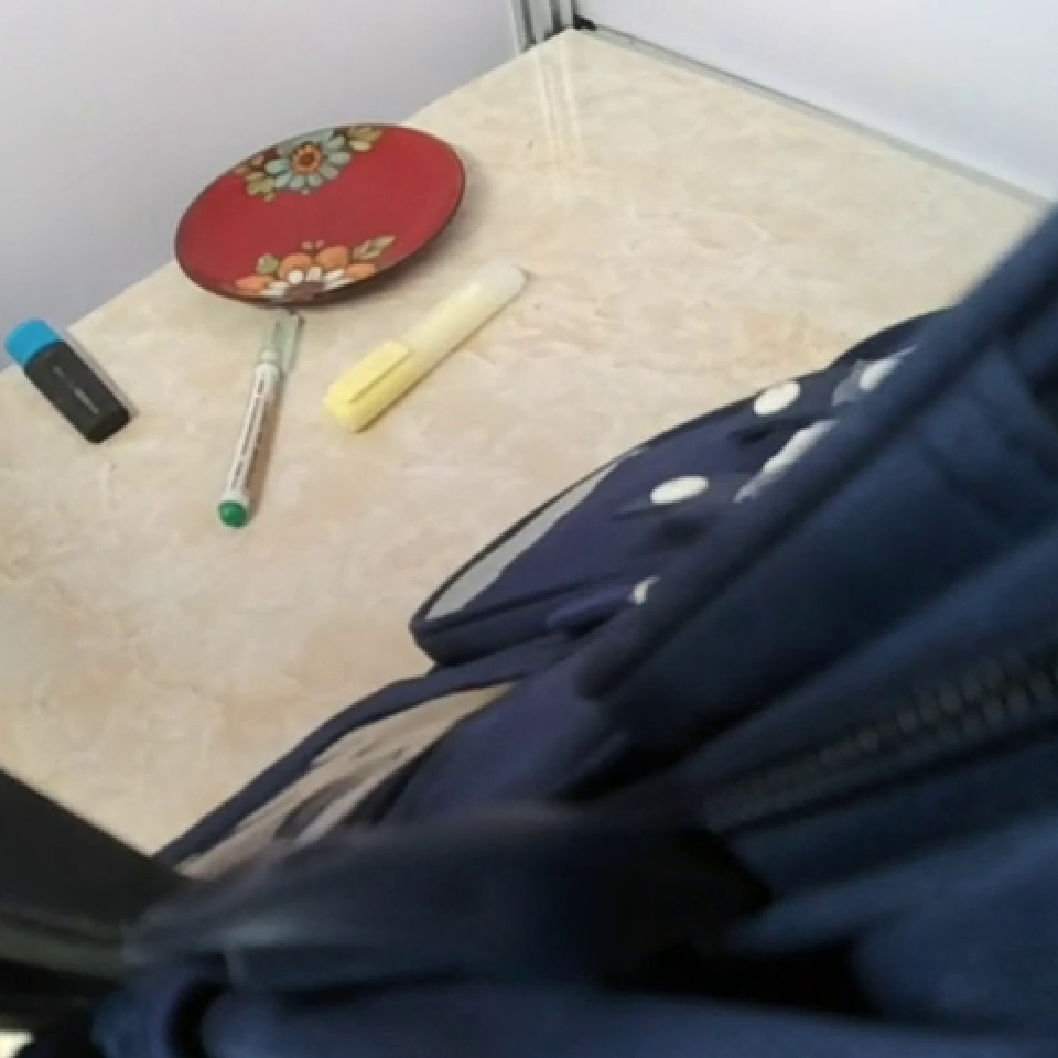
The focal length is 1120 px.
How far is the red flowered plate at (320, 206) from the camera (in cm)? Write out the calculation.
Actual size ≈ 15.8 cm
Edge pixels: (184, 268), (458, 158)
Size in the image = sqrt((458 - 184)^2 + (268 - 158)^2) = 295 px
Depth = focal length * actual size / size in the image = 1120 * 15.8 / 295 = 60.0 cm
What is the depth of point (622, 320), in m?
0.504
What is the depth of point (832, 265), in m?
0.501
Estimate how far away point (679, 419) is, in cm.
45.8
